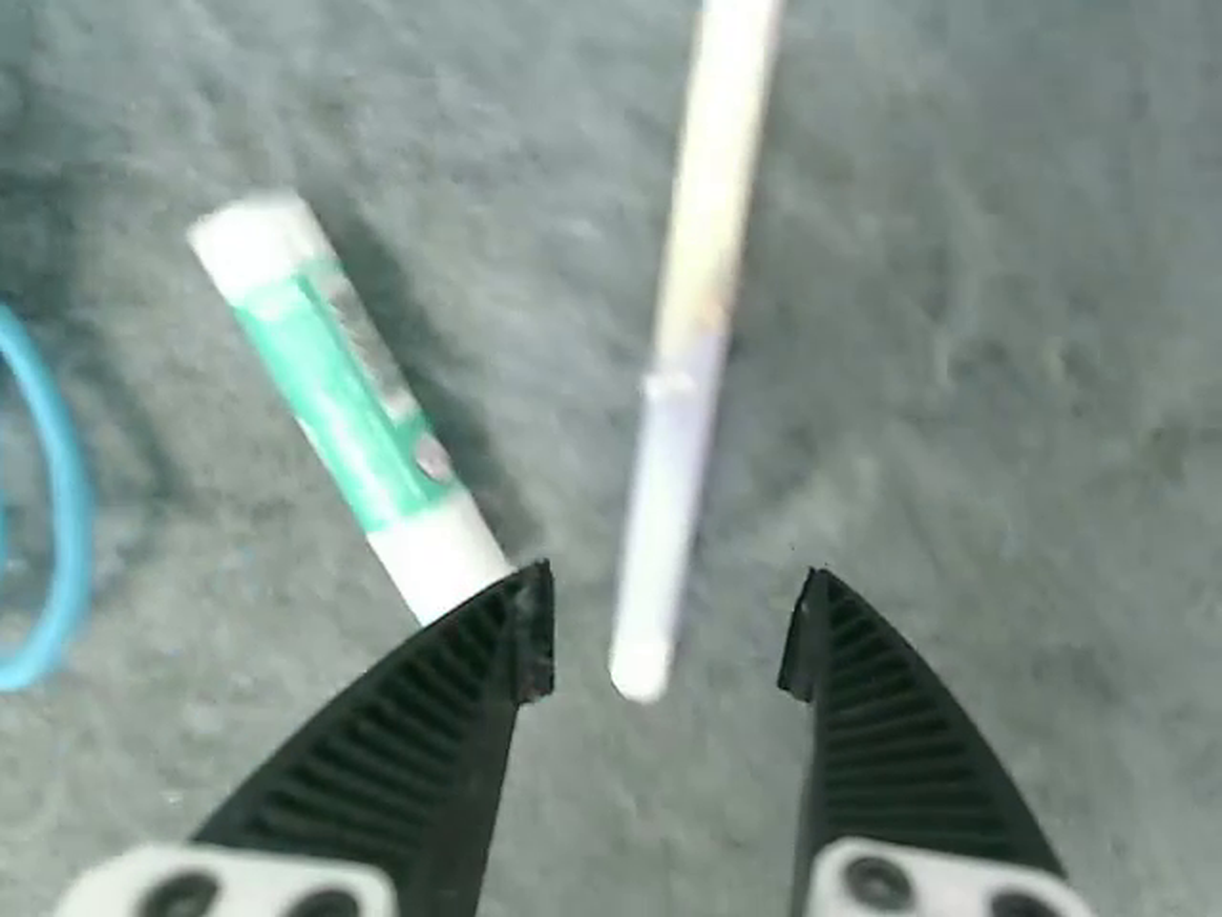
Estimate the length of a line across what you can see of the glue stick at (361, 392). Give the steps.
Physical size ≈ 1.9 cm
Edges: (302, 428), (398, 370)
Apparent size = sqrt((398 - 302)^2 + (428 - 370)^2) = 112 px
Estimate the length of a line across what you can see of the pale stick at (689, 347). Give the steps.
Physical size ≈ 1.4 cm
Edges: (653, 341), (725, 353)
Apparent size = sqrt((725 - 653)^2 + (353 - 341)^2) = 73 px
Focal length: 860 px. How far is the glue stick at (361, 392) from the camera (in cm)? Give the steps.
Depth = focal length * physical size / apparent size = 860 * 1.9 / 112 = 14.6 cm
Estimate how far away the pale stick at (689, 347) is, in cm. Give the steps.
Depth = focal length * physical size / apparent size = 860 * 1.4 / 73 = 16.5 cm
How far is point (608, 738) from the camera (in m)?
0.183
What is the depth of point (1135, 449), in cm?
16.7
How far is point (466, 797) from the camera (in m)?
0.092
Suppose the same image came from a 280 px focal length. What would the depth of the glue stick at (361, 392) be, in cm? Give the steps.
Depth = focal length * physical size / apparent size = 280 * 1.9 / 112 = 4.8 cm
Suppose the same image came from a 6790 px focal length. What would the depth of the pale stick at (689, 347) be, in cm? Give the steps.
Depth = focal length * physical size / apparent size = 6790 * 1.4 / 73 = 130.2 cm
